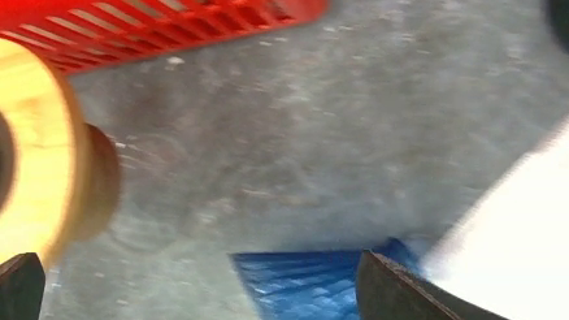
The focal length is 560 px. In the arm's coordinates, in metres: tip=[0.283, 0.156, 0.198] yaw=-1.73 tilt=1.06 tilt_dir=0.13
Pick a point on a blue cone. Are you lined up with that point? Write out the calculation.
Blue cone: at (302, 284)
Where the gripper would land, going straight down: (334, 263)
Gap right in the image ≈ -0.014 m
Gap up in the image ≈ -0.009 m
Image right, in the arm's axes = (cos(yaw), sin(yaw)) = (cos(-1.73), sin(-1.73)) = (-0.159, -0.987)
Image up, in the arm's axes = (-sin(yaw), cos(yaw)) = (0.987, -0.159)
Move = gap right * image right + gap up * image up = -0.014 * (-0.159, -0.987) + (-0.009) * (0.987, -0.159) = (-0.007, 0.015) m
Goal = tip + move = (0.283, 0.156) + (-0.007, 0.015) = (0.276, 0.171) m
Length of the move = sqrt((-0.007)^2 + 0.015^2) = 0.017 m
Lined up (within 0.02 m)? 0.017 < 0.02, so yes
